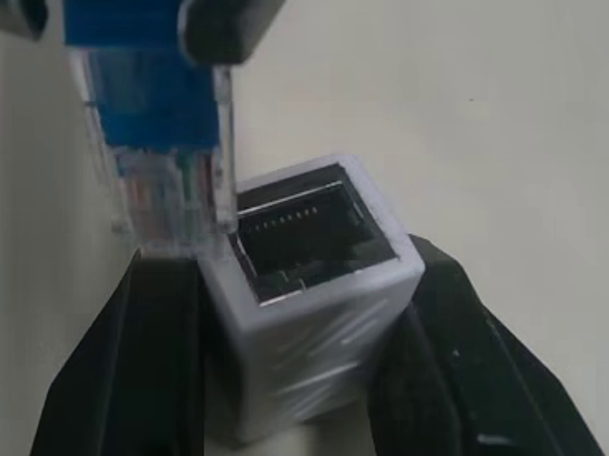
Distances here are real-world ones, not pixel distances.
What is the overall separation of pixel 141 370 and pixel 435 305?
33 millimetres

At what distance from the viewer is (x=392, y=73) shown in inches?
4.85

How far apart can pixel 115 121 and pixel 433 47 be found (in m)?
0.087

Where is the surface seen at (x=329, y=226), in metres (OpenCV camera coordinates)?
(0.003, 0.000, 0.077)

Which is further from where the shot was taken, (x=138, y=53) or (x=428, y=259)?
(x=428, y=259)

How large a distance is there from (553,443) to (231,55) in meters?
0.046

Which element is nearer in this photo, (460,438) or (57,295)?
(460,438)

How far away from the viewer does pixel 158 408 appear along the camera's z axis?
0.061 m

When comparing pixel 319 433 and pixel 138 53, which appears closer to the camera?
pixel 138 53

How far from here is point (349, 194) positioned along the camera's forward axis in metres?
0.080

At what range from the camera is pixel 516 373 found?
0.069 m

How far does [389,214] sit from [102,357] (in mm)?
36

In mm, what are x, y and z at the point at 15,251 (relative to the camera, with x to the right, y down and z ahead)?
(-45, 4, 99)

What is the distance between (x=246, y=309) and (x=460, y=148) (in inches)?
2.52

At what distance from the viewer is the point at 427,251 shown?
0.085 metres

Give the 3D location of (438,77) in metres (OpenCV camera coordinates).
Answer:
(0.025, -0.029, 0.125)

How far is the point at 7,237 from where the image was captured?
9.9 centimetres

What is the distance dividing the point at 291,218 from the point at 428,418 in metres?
0.026

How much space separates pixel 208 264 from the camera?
73mm

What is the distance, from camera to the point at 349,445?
3.62 inches

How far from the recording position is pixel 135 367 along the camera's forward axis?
6.3 cm
